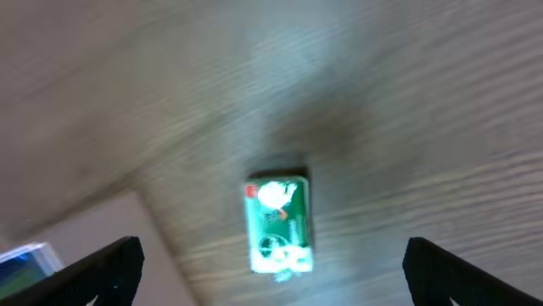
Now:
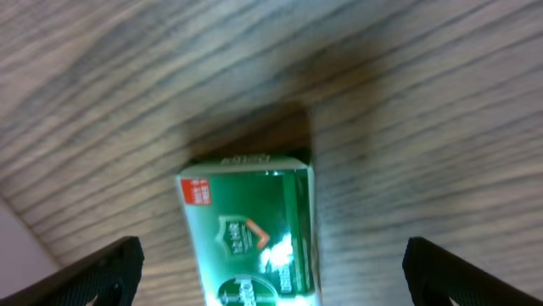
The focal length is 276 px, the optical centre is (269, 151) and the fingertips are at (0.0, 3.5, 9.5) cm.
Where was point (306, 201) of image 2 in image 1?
[304, 196]
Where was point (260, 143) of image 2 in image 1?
[282, 170]
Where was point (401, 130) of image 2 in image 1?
[360, 160]
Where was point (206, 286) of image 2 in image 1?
[252, 241]
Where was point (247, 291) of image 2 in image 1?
[272, 244]
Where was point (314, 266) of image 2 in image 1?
[309, 232]
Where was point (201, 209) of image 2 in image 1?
[254, 200]
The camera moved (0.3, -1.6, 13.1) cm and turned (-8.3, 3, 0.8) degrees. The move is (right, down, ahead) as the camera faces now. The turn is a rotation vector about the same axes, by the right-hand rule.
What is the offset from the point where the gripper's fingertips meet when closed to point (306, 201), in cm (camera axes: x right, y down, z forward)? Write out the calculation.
In image 1: (304, 196)
Lens distortion: small
Corrected for the turn = (304, 196) rotated by (8.3, -3, -0.8) degrees = (289, 155)
Disparity in y = 155 - 201 = -46 px
Pixels from centre = 155 - 151 = 4 px
Depth = (focal length · move down - pixels from centre · move ahead) / disparity = (276 · (-1.6) - 4 · 13.1) / (-46) = (-441.6 - 52.4) / (-46) = -494 / (-46) = 10.7 cm
Right of the camera = (x - centre x) · depth / focal length = (306 - 269) · 10.7 / 276 = 1.4 cm
Down from the camera = (y - centre y) · depth / focal length = (201 - 151) · 10.7 / 276 = 1.9 cm
From the fingertips = (right, down, depth) - fingertips = (1.4, 1.9, 10.7) - (0.0, 3.5, 9.5) = (1.4, -1.6, 1.2) cm
Is that point where the fingertips would close? no
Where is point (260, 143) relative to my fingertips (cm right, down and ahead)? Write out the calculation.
In image 1: (282, 170)
Lens distortion: small
Corrected for the turn = (282, 170) rotated by (8.3, -3, -0.8) degrees = (268, 130)
Disparity in y = 130 - 143 = -13 px
Pixels from centre = 130 - 151 = -21 px
Depth = (focal length · move down - pixels from centre · move ahead) / disparity = (276 · (-1.6) - (-21) · 13.1) / (-13) = (-441.6 - (-275.1)) / (-13) = -166.5 / (-13) = 12.8 cm
Right of the camera = (x - centre x) · depth / focal length = (260 - 269) · 12.8 / 276 = -0.4 cm
Down from the camera = (y - centre y) · depth / focal length = (143 - 151) · 12.8 / 276 = -0.4 cm
From the fingertips = (right, down, depth) - fingertips = (-0.4, -0.4, 12.8) - (0.0, 3.5, 9.5) = (-0.4, -3.9, 3.3) cm
Is that point where the fingertips would close? no
